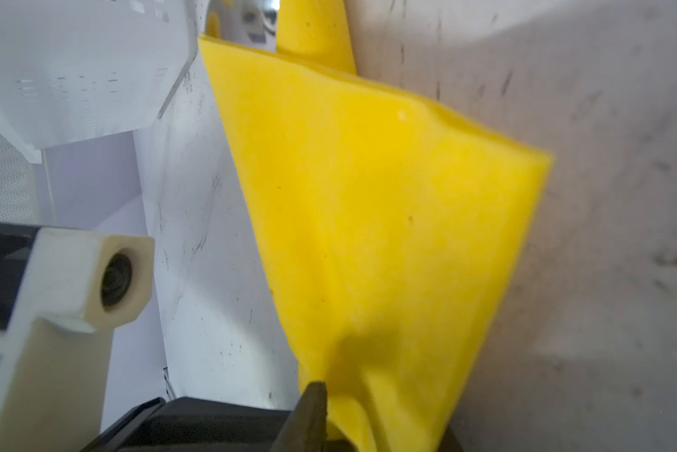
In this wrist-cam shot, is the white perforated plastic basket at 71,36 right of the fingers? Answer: Nope
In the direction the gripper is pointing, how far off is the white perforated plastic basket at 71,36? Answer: About 12.9 cm
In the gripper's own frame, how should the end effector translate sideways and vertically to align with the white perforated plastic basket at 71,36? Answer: Left 15.5 cm, up 9.7 cm
